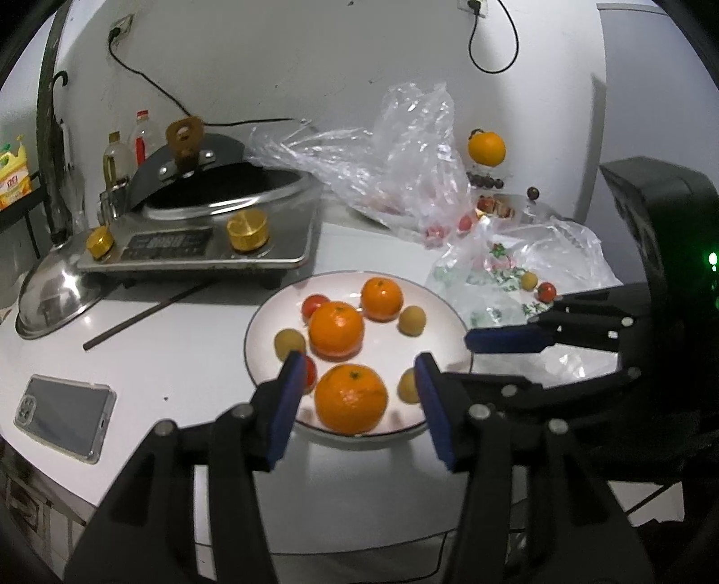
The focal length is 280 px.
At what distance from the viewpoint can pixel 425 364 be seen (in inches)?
4.18

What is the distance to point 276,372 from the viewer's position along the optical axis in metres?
0.190

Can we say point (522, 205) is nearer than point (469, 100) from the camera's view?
Yes

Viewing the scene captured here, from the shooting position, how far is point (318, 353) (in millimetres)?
218

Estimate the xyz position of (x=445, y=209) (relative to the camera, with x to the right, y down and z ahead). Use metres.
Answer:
(0.139, -0.128, 0.408)

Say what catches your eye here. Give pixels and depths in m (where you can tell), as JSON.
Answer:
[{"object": "clear bag", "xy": [396, 157]}, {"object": "white plate", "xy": [391, 348], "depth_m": 0.229}, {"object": "phone", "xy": [63, 418]}, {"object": "steel lid", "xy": [54, 292]}, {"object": "wok", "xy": [217, 187], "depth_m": 0.323}, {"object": "chopstick", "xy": [144, 315], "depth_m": 0.247}]

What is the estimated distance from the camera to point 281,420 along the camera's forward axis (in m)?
0.078

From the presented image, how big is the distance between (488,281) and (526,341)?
8.37 inches

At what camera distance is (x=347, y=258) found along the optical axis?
0.374 metres

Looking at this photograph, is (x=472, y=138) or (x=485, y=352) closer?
(x=485, y=352)

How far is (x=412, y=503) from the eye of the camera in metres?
0.126

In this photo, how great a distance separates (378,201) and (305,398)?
1.118 feet

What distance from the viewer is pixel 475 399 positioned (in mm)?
122

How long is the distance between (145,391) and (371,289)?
0.736ft

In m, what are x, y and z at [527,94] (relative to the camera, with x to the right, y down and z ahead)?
(0.512, -0.591, 0.550)

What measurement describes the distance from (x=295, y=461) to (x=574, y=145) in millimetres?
1131

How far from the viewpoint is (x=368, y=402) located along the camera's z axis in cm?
14.7
